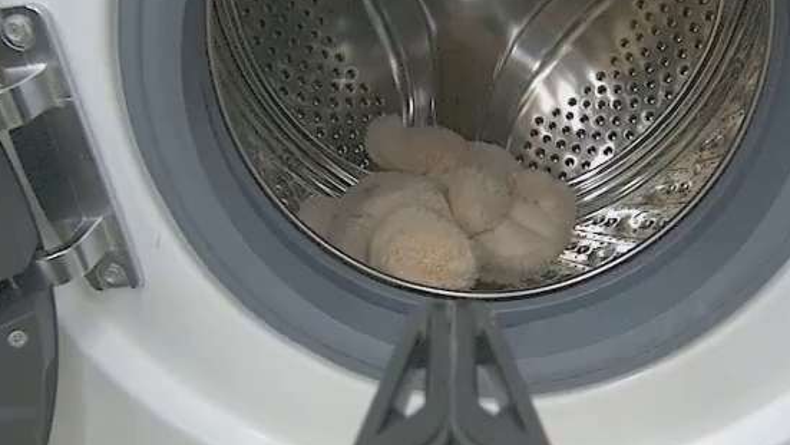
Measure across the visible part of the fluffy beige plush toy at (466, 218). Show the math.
Real size ≈ 18.0 cm
Endpoints: (358, 182), (561, 250)
Size in the image = √((561 − 358)² + (250 − 182)²) = 214 px
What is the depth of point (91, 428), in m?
0.401
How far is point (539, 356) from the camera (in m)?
0.397
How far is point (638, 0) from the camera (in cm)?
66.1
